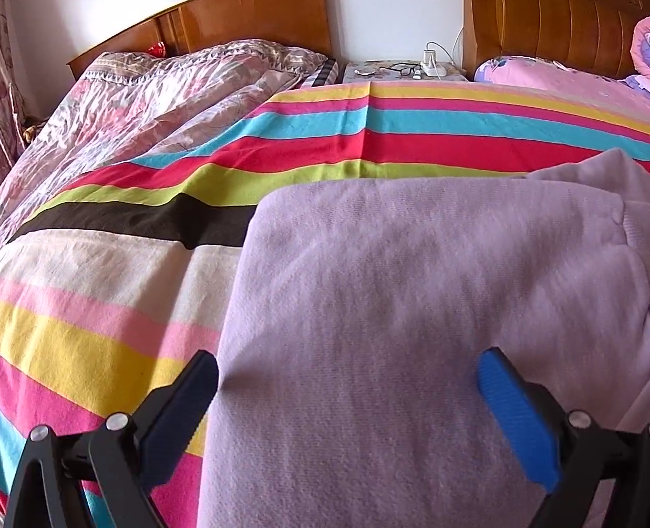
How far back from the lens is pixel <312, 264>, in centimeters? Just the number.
14.1
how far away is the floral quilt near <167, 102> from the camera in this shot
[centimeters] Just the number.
99.5
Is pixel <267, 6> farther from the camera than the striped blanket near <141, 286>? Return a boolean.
true
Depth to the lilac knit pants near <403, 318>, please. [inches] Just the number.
4.7
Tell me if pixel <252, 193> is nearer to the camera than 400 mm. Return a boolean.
true
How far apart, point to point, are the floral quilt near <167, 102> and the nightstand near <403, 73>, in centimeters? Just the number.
90.5
